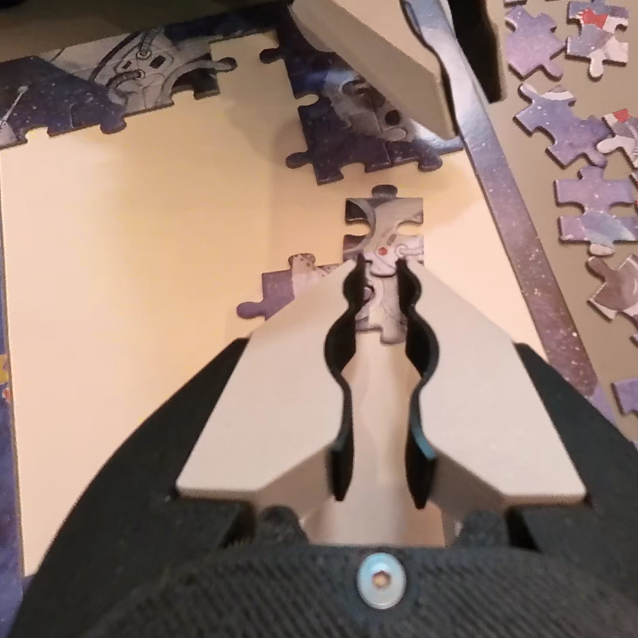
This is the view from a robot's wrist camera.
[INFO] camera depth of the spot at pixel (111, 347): 16.6 centimeters.
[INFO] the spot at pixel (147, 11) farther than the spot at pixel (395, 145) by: 3.2 centimeters.
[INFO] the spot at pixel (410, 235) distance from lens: 15.6 centimeters.
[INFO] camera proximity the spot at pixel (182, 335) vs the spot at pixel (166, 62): The spot at pixel (182, 335).
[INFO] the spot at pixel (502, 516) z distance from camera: 6.0 centimeters.
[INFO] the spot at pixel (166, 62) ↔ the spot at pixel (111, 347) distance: 12.7 centimeters.
